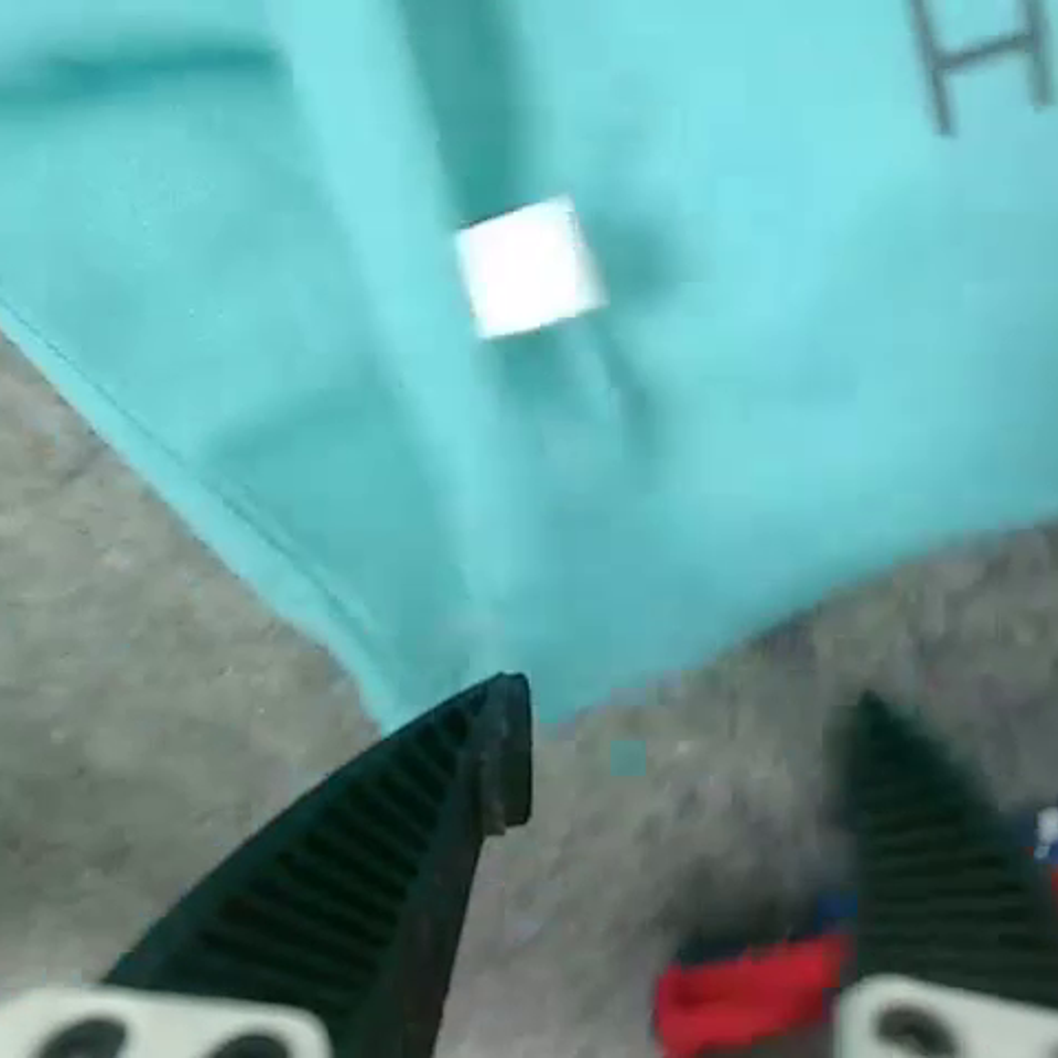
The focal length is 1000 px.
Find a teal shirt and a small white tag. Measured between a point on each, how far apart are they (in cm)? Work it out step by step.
Teal shirt: at (600, 422), depth ≈ 18.2 cm
Small white tag: at (527, 270), depth ≈ 16.8 cm
Gap in the image plane ≈ 2.7 cm
Depth gap = 18.2 − 16.8 = 1.4 cm
Total distance = √(gap in the image plane² + depth gap²) = √(2.7² + 1.4²) = 3.0 cm
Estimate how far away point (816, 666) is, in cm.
21.1
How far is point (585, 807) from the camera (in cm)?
21.8
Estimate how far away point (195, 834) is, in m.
0.21
